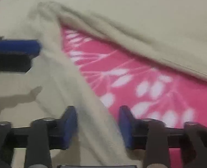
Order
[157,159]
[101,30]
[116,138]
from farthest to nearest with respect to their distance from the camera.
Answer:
[101,30] > [116,138] > [157,159]

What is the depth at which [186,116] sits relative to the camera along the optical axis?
0.152m

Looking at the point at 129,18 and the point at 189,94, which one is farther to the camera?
the point at 129,18

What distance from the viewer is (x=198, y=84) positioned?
0.548 feet

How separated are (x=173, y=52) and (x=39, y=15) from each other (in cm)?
21.1

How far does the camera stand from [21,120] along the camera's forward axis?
0.617 feet

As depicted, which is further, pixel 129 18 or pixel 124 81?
pixel 129 18

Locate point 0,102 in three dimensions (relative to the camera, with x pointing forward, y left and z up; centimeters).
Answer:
(21.0, 11.5, -2.4)

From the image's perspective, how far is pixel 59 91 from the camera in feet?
0.645

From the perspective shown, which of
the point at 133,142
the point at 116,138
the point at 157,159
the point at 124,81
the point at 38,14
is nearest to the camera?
the point at 157,159

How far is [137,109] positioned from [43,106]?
90 millimetres

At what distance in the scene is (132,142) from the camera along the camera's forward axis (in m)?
0.100

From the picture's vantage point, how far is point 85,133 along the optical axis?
0.148m

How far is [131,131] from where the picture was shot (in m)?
0.102

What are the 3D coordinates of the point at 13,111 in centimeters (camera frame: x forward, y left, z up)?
(19.8, 9.3, -3.0)

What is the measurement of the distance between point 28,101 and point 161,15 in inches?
7.41

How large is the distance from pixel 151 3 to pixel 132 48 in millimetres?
105

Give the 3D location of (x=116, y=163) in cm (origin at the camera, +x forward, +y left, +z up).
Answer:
(12.7, -0.9, -5.3)

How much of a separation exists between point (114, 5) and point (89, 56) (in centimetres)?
10.3

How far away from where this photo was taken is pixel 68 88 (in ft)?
0.638

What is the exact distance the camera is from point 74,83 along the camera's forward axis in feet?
0.640

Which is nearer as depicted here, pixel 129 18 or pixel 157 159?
pixel 157 159
